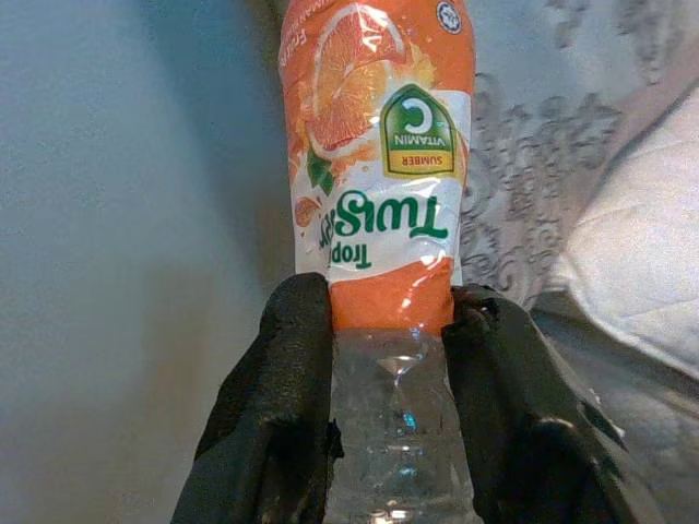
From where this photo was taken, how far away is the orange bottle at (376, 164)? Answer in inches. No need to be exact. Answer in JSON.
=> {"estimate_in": 4}
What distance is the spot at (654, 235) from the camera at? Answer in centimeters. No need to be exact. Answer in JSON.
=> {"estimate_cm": 41}
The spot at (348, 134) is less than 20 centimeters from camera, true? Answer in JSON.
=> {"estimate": true}
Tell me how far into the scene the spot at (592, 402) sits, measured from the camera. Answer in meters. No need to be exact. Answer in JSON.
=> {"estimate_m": 0.07}
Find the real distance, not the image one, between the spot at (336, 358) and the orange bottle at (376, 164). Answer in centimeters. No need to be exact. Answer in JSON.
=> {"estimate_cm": 4}
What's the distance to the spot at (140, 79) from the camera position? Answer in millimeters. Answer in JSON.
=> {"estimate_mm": 343}
